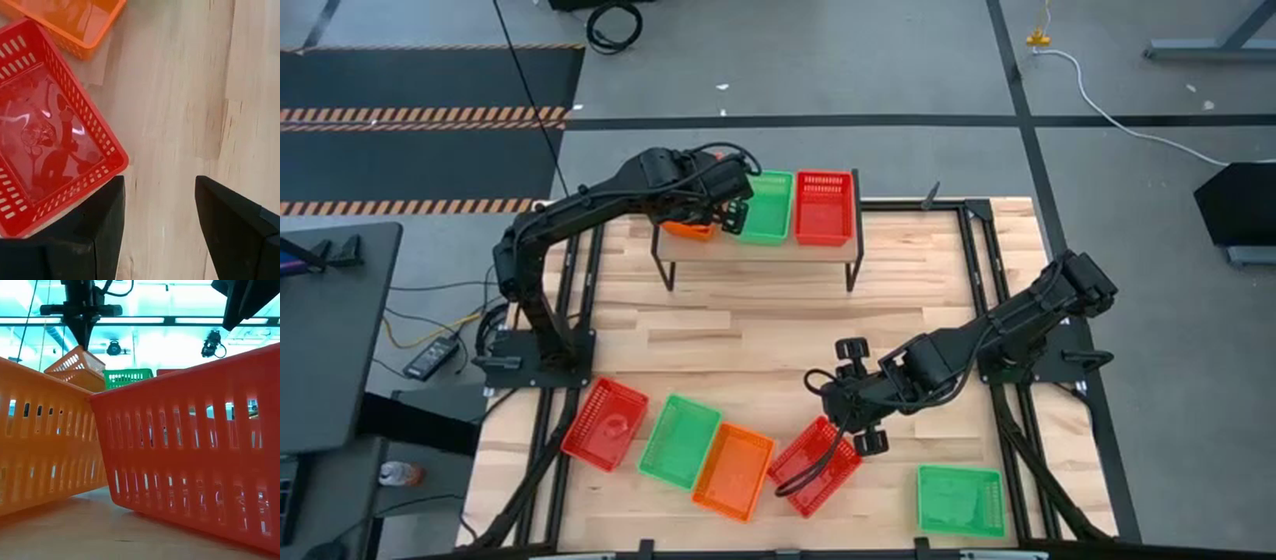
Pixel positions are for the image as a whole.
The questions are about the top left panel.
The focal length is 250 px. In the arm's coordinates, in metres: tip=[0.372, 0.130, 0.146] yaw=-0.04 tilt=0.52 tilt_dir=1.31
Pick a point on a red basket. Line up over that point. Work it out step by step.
Red basket: pixel (17, 123)
Going straight down, the gripper lands at: (133, 181)
Gap right in the image ≈ -0.114 m
Gap up in the image ≈ 0.054 m
Image right, in the arm's axes = (cos(yaw), sin(yaw)) = (cos(-0.04), sin(-0.04)) = (0.999, -0.040)
Image up, in the arm's axes = (-sin(yaw), cos(yaw)) = (0.040, 0.999)
Move = gap right * image right + gap up * image up = -0.114 * (0.999, -0.040) + 0.054 * (0.040, 0.999) = (-0.112, 0.059) m
Goal = tip + move = (0.372, 0.130) + (-0.112, 0.059) = (0.260, 0.189) m
Length of the move = sqrt((-0.112)^2 + 0.059^2) = 0.127 m
Already lined up (within 0.02 m)? 0.127 >= 0.02, so no
